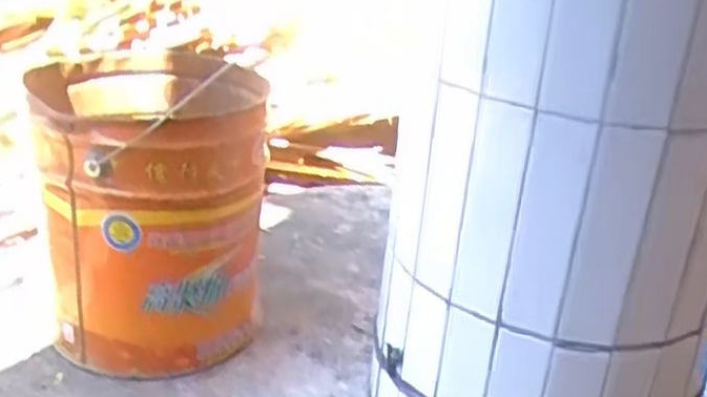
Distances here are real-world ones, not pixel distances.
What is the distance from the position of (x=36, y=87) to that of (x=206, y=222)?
28.7 centimetres

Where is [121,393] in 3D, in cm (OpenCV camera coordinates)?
(-28.6, 24.0, 102.1)

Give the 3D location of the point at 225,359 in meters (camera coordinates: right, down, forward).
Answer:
(-0.165, 0.208, 1.071)

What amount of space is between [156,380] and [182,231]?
20.7 cm

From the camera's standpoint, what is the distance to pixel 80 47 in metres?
2.467

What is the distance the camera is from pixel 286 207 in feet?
5.158

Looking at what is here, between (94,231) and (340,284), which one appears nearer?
(94,231)

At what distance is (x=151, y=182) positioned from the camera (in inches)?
37.77

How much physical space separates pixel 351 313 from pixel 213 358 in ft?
0.804

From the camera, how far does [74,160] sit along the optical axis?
95.6cm

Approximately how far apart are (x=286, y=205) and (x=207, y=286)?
56.4 cm

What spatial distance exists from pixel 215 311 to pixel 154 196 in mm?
181

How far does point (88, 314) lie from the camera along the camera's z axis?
1033mm

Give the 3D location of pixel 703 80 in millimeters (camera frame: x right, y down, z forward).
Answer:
(265, -89, 636)

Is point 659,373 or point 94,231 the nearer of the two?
point 659,373

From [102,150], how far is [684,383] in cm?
66.1

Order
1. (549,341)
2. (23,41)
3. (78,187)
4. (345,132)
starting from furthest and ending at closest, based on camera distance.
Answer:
(23,41), (345,132), (78,187), (549,341)

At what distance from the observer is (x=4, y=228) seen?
6.729 ft

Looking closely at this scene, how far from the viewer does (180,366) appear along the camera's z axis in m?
1.047

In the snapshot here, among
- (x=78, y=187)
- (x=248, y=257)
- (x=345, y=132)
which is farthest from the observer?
(x=345, y=132)

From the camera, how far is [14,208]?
2066 millimetres

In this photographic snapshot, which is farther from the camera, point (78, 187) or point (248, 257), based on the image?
point (248, 257)

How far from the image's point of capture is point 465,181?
897 mm
